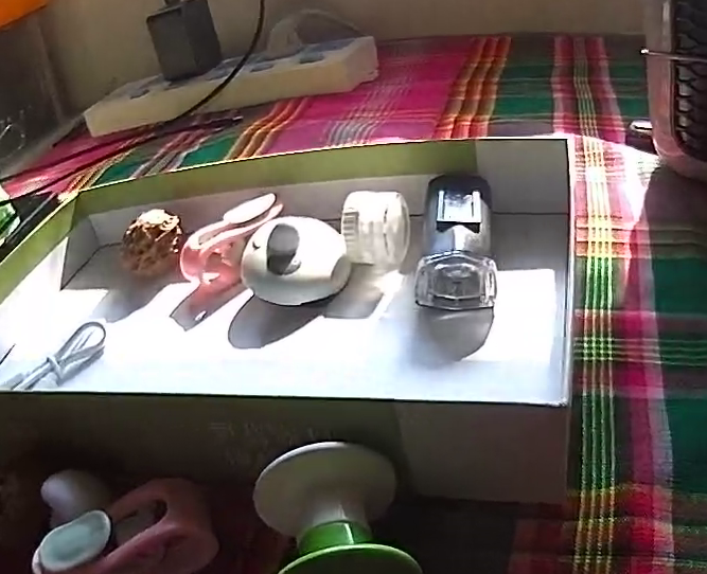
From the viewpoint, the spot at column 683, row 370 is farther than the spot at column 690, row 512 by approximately 4.0 cm.
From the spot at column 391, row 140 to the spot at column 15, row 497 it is 26.3 cm.
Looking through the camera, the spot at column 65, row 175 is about 47.8 cm away.
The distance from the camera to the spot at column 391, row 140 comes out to 35.6 cm.
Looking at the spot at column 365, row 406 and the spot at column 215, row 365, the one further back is the spot at column 215, row 365.
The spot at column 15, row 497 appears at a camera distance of 16.7 cm.
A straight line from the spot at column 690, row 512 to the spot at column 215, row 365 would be 15.9 cm long.
